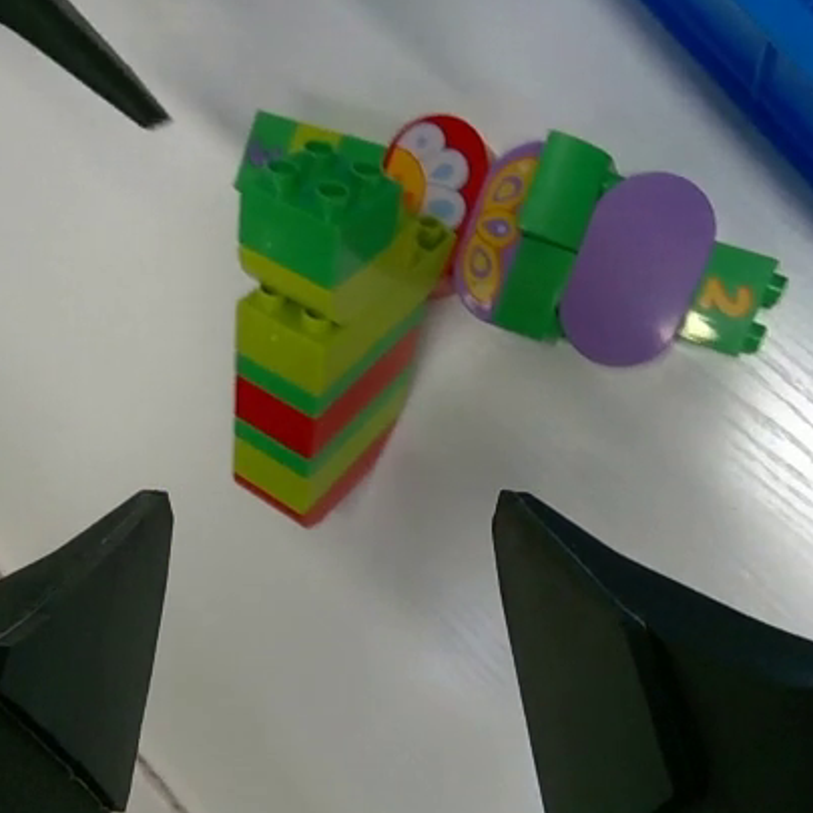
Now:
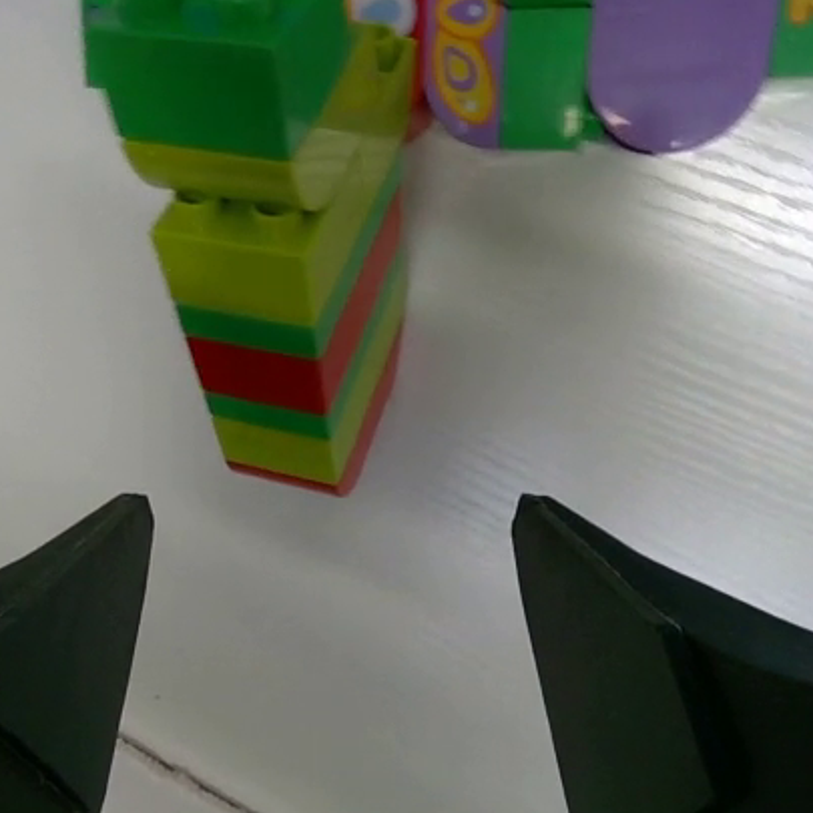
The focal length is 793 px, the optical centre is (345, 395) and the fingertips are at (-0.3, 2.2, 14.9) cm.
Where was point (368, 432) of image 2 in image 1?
[341, 489]
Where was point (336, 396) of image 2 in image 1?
[321, 450]
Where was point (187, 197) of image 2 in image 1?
[266, 289]
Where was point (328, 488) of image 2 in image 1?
[297, 517]
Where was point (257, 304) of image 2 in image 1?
[287, 369]
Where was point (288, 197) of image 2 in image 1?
[325, 311]
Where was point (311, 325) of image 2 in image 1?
[317, 395]
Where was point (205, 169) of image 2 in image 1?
[281, 277]
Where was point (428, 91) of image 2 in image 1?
[456, 269]
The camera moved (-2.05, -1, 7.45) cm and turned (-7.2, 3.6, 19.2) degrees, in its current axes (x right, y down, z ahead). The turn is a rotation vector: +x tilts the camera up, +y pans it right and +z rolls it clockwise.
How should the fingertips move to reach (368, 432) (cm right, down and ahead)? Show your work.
Same point in image 1: (341, 489)
Lens distortion: small
Corrected for the turn = (341, 489) rotated by (7.2, -3.6, -19.2) degrees = (307, 395)
Shift in x = 307 - 368 = -61 px
Pixels from centre = 307 - 345 = -38 px
Depth = (focal length * move right - pixels from centre * move ahead) / shift = (793 * (-2.05) - (-38) * 7.45) / (-61) = (-1625.65 - (-283.1)) / (-61) = -1342.55 / (-61) = 22.0 cm
Right of the camera = (x - centre x) * depth / focal length = (368 - 345) * 22.0 / 793 = 0.6 cm
Down from the camera = (y - centre y) * depth / focal length = (432 - 395) * 22.0 / 793 = 1.0 cm
From the fingertips = (right, down, depth) - fingertips = (0.6, 1.0, 22.0) - (-0.3, 2.2, 14.9) = (0.9, -1.2, 7.1) cm
Would the fingertips close on that exact spot? no
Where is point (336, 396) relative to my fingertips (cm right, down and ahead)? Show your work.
Same point in image 1: (321, 450)
Lens distortion: small
Corrected for the turn = (321, 450) rotated by (7.2, -3.6, -19.2) degrees = (275, 365)
Shift in x = 275 - 336 = -61 px
Pixels from centre = 275 - 345 = -70 px
Depth = (focal length * move right - pixels from centre * move ahead) / shift = (793 * (-2.05) - (-70) * 7.45) / (-61) = (-1625.65 - (-521.5)) / (-61) = -1104.15 / (-61) = 18.1 cm
Right of the camera = (x - centre x) * depth / focal length = (336 - 345) * 18.1 / 793 = -0.2 cm
Down from the camera = (y - centre y) * depth / focal length = (396 - 395) * 18.1 / 793 = 0.0 cm
From the fingertips = (right, down, depth) - fingertips = (-0.2, 0.0, 18.1) - (-0.3, 2.2, 14.9) = (0.1, -2.2, 3.2) cm
Would the fingertips close on that exact spot? no
